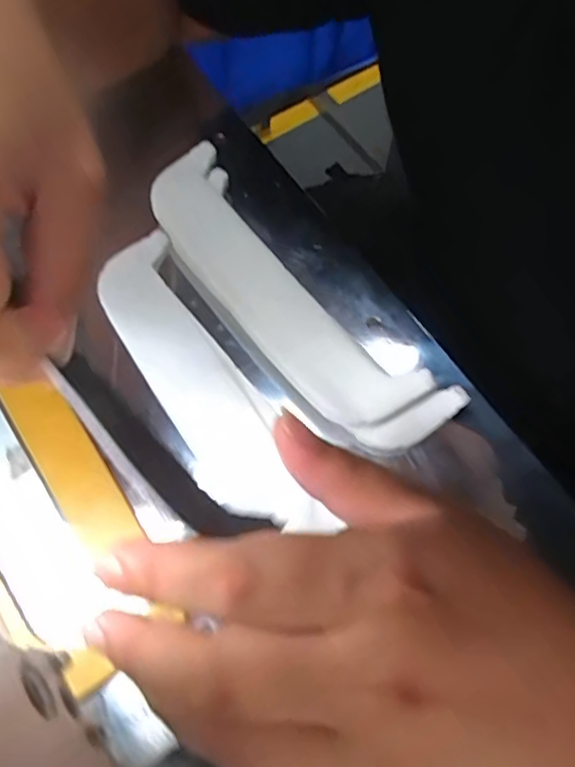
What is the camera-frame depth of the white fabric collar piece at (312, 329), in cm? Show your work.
Edge pixels: (160, 175), (427, 436)
Actual size across the line of sight: about 20.5 cm
Apparent size = sqrt((427 - 160)^2 + (436 - 175)^2) = 373 px
Focal length: about 590 px
Depth = focal length * actual size / apparent size = 590 * 20.5 / 373 = 32.4 cm
